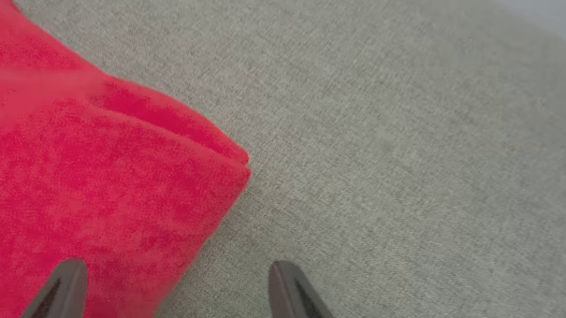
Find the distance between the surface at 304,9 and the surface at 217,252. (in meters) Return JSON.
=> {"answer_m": 0.145}
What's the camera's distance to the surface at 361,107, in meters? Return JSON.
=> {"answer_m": 0.231}
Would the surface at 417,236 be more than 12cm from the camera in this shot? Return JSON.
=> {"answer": true}
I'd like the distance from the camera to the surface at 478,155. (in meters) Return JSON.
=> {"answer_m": 0.236}
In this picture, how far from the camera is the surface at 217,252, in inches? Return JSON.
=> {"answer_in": 6.9}
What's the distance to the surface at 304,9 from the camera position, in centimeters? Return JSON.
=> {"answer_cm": 25.7}
